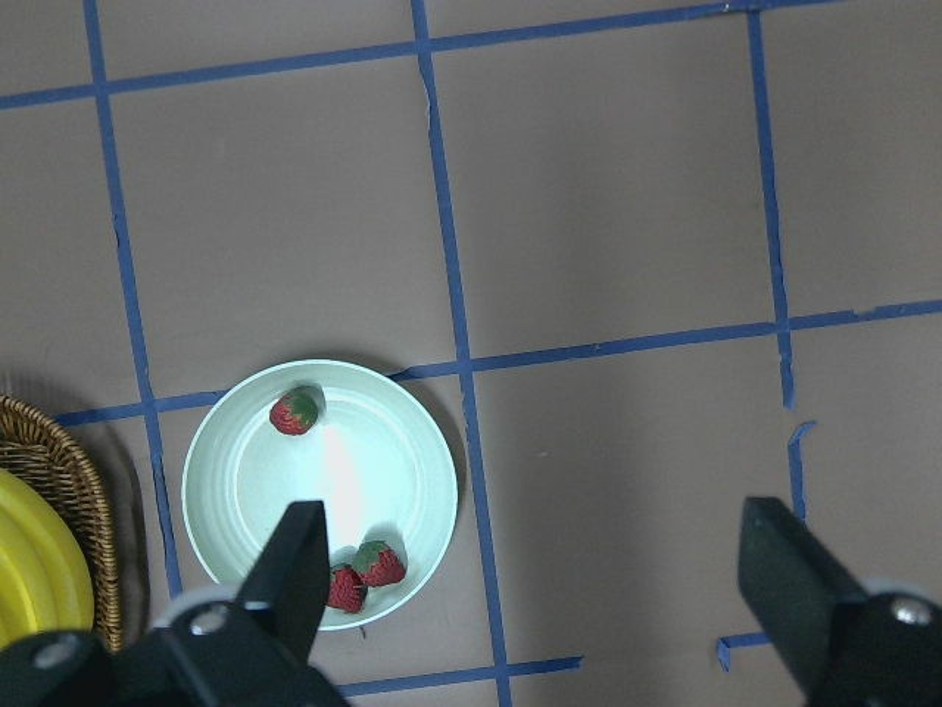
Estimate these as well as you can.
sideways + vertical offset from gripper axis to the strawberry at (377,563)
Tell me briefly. 9.3 centimeters left and 17.8 centimeters down, then it's aligned.
